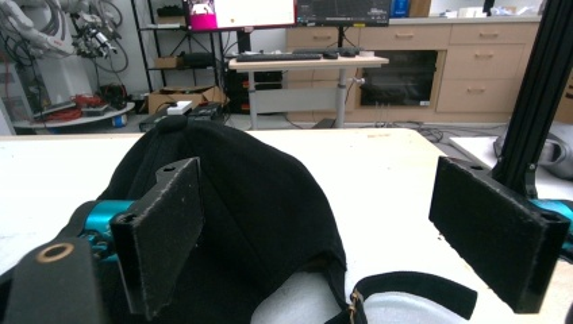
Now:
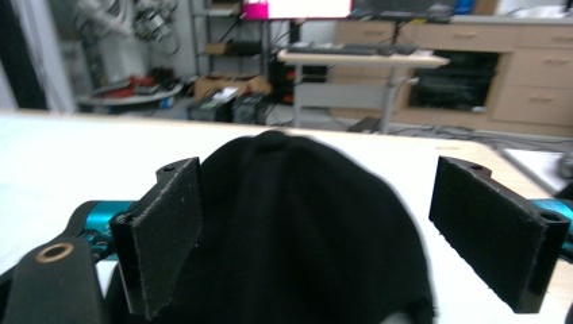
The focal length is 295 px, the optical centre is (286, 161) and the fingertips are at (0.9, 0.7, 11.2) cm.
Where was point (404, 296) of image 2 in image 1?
[309, 251]
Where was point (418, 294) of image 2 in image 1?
[322, 249]
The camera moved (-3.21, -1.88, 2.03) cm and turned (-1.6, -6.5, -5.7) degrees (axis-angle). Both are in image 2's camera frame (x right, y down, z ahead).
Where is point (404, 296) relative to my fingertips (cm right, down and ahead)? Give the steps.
Same point in image 1: (309, 251)
Lens distortion: small
Without the rotation = (309, 251) rotated by (1.6, 6.5, 5.7) degrees = (334, 247)
Parallax in x = 334 - 404 = -70 px
Pixels from centre = 334 - 286 = 48 px
Depth = (focal length · move right - pixels from centre · move ahead) / parallax = (295 · (-3.21) - 48 · 2.03) / (-70) = (-946.95 - 97.44) / (-70) = -1044.39 / (-70) = 14.9 cm
Right of the camera = (x - centre x) · depth / focal length = (404 - 286) · 14.9 / 295 = 6.0 cm
Down from the camera = (y - centre y) · depth / focal length = (296 - 161) · 14.9 / 295 = 6.8 cm
From the fingertips = (right, down, depth) - fingertips = (6.0, 6.8, 14.9) - (0.9, 0.7, 11.2) = (5.1, 6.1, 3.7) cm
Between the fingers? no
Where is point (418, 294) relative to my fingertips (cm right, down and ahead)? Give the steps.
Same point in image 1: (322, 249)
Lens distortion: small
Without the rotation = (322, 249) rotated by (1.6, 6.5, 5.7) degrees = (347, 247)
Parallax in x = 347 - 418 = -71 px
Pixels from centre = 347 - 286 = 61 px
Depth = (focal length · move right - pixels from centre · move ahead) / parallax = (295 · (-3.21) - 61 · 2.03) / (-71) = (-946.95 - 123.83) / (-71) = -1070.78 / (-71) = 15.1 cm
Right of the camera = (x - centre x) · depth / focal length = (418 - 286) · 15.1 / 295 = 6.8 cm
Down from the camera = (y - centre y) · depth / focal length = (294 - 161) · 15.1 / 295 = 6.8 cm
From the fingertips = (right, down, depth) - fingertips = (6.8, 6.8, 15.1) - (0.9, 0.7, 11.2) = (5.9, 6.1, 3.9) cm
Between the fingers? no
